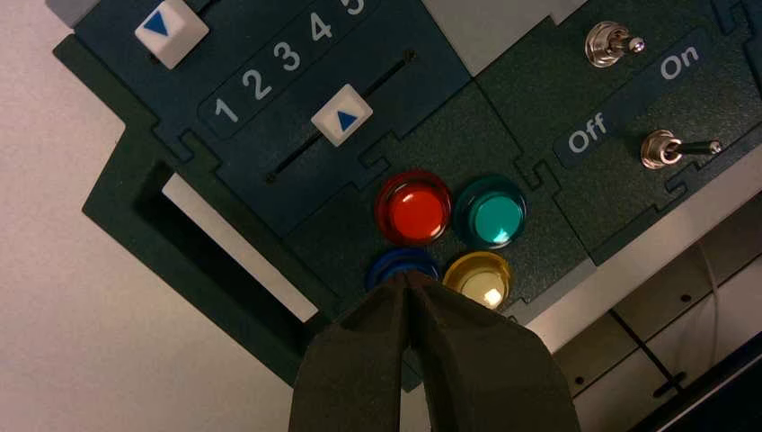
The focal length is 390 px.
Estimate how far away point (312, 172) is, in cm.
15.0
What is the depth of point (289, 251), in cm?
15.9
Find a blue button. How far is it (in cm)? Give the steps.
Location: (388, 263)
Edges: (368, 271), (433, 260)
Apparent span = √((433 - 368)² + (271 - 260)²) = 66 px
Real span ≈ 2.8 cm
Depth = focal length × real span / apparent span = 390 × 2.8 / 66 = 16.5 cm
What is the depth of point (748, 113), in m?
0.17
